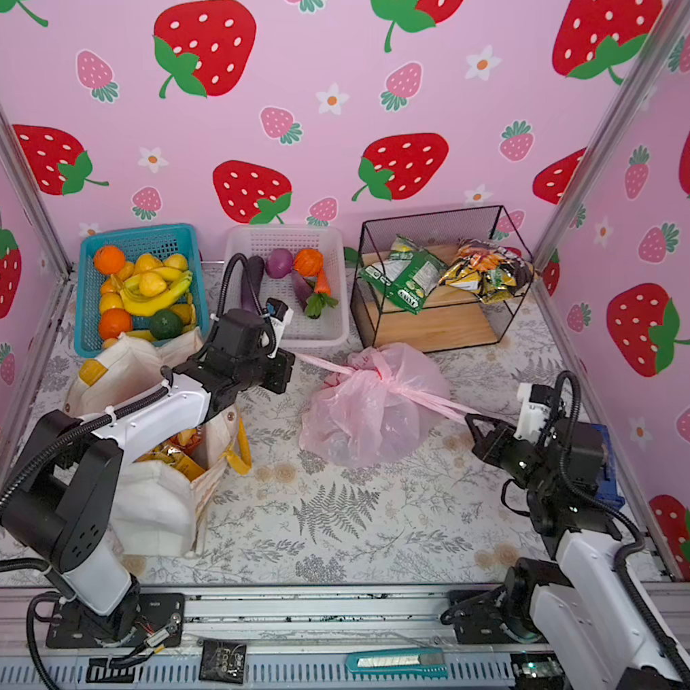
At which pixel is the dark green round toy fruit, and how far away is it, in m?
(164, 324), 1.018 m
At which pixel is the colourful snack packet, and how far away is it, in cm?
(493, 272), 92.4 cm
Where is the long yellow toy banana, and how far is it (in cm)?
(132, 294), 111.7 cm
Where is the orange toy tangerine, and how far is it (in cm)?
(109, 260), 114.2 cm
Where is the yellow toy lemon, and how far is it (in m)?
(151, 284), 1.085 m
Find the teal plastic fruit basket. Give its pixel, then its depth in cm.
(186, 242), 117.7 cm
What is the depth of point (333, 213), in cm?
117.4
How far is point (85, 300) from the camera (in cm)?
105.9
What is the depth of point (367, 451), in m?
0.839
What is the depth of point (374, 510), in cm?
86.5
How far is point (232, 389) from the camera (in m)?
0.692
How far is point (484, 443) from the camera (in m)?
0.762
